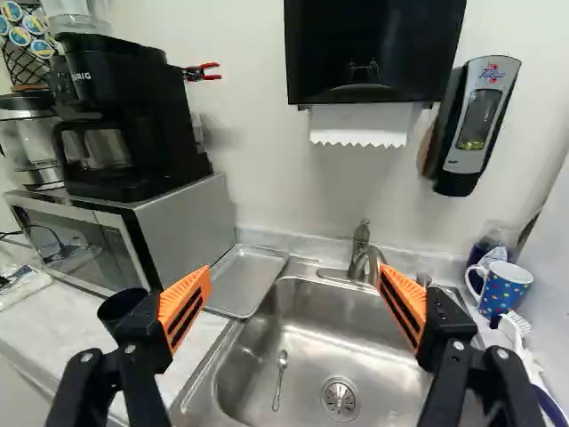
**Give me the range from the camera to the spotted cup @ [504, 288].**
0.497 metres

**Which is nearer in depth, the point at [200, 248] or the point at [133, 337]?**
the point at [133, 337]

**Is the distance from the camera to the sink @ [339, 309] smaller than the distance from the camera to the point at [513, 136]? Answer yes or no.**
no

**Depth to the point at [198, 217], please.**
0.634 metres

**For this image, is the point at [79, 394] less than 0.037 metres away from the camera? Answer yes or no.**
no

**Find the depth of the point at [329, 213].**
0.742 metres

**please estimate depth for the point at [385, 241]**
0.723 metres

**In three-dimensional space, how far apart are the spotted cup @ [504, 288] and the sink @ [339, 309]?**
0.430 metres

